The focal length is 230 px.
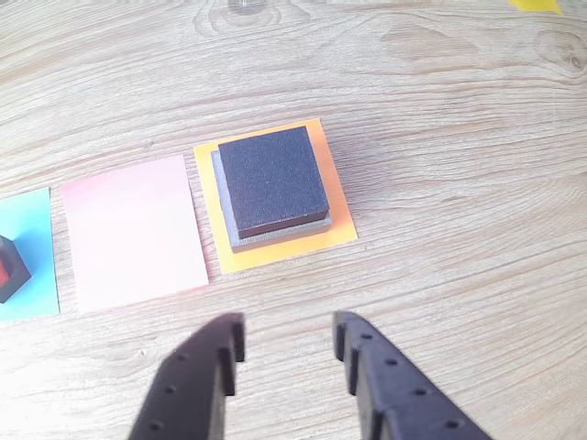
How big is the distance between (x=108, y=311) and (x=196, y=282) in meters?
0.11

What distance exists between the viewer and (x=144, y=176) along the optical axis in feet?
1.00

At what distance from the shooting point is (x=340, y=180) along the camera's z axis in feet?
1.00

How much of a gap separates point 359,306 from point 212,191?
24.0cm

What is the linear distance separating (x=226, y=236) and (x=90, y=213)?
18.2 centimetres

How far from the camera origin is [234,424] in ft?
0.81

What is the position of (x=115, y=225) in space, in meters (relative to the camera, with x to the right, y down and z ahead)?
(-0.221, 0.007, 0.290)

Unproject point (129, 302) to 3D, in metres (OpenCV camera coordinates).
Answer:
(-0.190, 0.100, 0.272)

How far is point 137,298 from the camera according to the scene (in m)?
0.27

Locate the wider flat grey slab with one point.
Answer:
(275, 240)

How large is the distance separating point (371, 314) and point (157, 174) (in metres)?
0.33

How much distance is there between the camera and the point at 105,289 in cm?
27.5

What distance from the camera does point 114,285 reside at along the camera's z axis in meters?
0.28

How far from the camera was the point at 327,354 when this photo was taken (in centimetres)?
26.8

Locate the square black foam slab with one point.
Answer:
(273,179)

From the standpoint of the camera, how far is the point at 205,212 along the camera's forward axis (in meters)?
0.29
